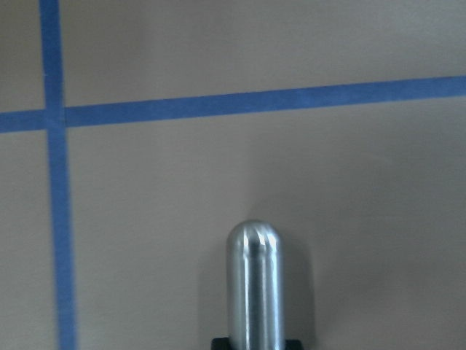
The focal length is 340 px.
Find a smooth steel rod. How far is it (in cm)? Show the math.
Position in the image: (256, 327)
Edge pixels: (228, 286), (281, 284)
Span in the image = sqrt((281 - 228)**2 + (286 - 284)**2) = 53 px
True span ~ 2.3 cm
Depth = focal length * true span / span in the image = 340 * 2.3 / 53 = 14.8 cm
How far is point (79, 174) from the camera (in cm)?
16.4
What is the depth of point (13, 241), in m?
0.165
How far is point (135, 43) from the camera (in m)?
0.163
